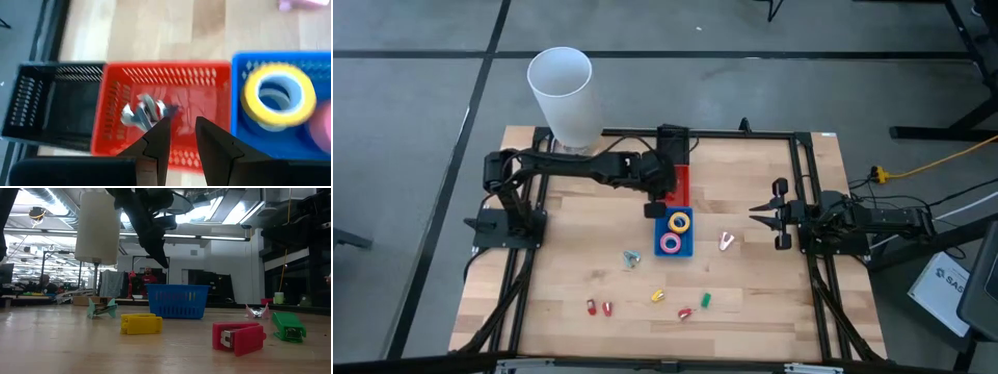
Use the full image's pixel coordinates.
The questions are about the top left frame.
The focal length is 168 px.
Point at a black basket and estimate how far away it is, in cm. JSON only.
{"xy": [52, 111], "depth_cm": 28.1}
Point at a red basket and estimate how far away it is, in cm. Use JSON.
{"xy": [165, 88], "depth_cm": 24.3}
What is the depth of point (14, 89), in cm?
24.2
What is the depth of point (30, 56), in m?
0.306
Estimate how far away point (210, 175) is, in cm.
7.8
